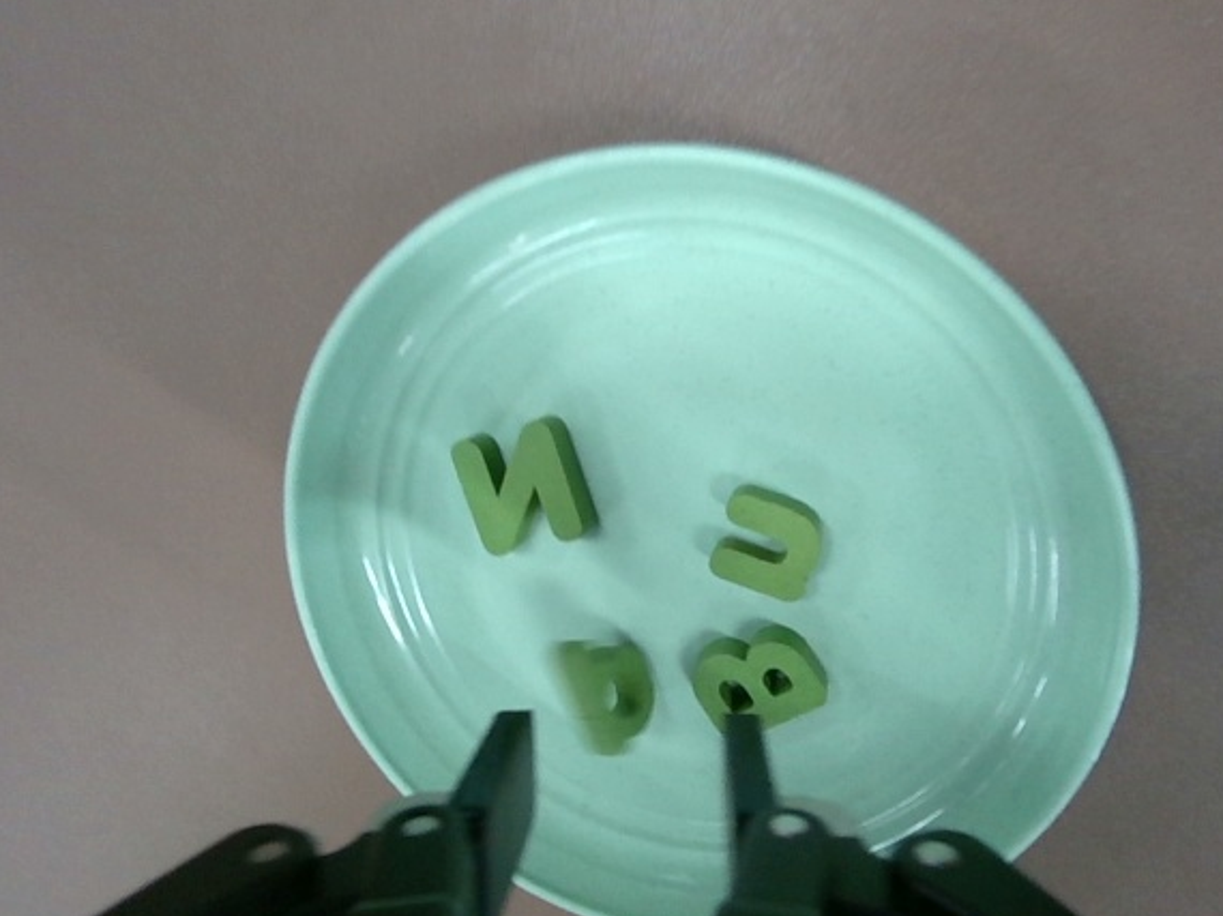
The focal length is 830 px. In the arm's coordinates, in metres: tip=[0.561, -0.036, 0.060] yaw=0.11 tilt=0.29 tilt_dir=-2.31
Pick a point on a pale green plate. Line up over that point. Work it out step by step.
Pale green plate: pixel (694, 230)
Where the gripper would land: (685, 649)
Offset right in the image ≈ 0.006 m
Offset up in the image ≈ 0.106 m
Image right, in the arm's axes = (cos(yaw), sin(yaw)) = (cos(0.11), sin(0.11)) = (0.994, 0.110)
Image up, in the arm's axes = (-sin(yaw), cos(yaw)) = (-0.110, 0.994)
Move = offset right · image right + offset up · image up = 0.006 · (0.994, 0.110) + 0.106 · (-0.110, 0.994) = (-0.006, 0.106) m
Target = tip + move = (0.561, -0.036) + (-0.006, 0.106) = (0.555, 0.070) m
Length of the move = √((-0.006)² + 0.106²) = 0.106 m
Lined up to begin with (within 0.02 m)? 0.106 ≥ 0.02, so no
